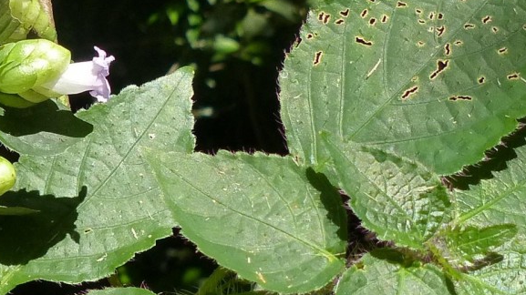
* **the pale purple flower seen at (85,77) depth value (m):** 0.254
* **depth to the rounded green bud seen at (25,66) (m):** 0.239
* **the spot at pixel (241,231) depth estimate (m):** 0.246
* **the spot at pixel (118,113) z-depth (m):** 0.273
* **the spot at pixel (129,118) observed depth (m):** 0.273
